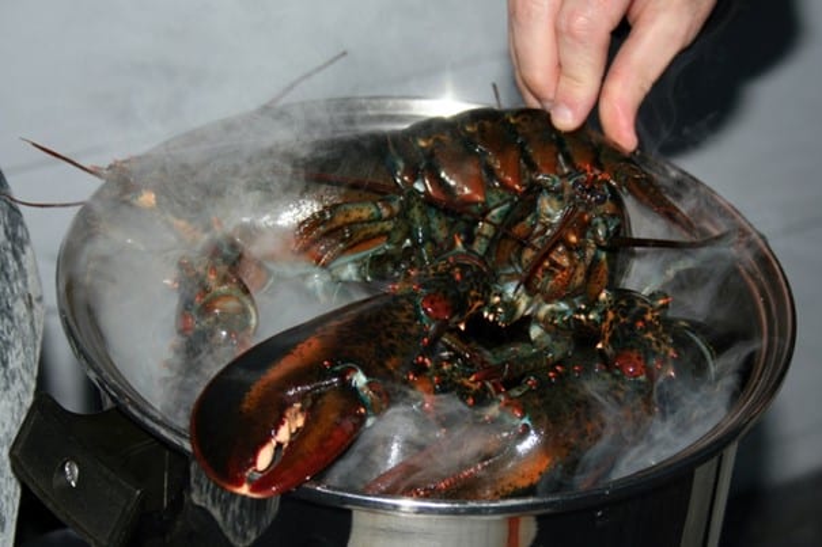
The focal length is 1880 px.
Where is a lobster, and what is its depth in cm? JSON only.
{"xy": [447, 312], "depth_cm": 71.8}
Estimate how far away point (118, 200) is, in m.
0.76
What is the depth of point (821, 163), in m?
1.24
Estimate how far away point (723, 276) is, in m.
0.77
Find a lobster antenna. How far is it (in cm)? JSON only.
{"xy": [306, 78], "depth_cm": 97.1}
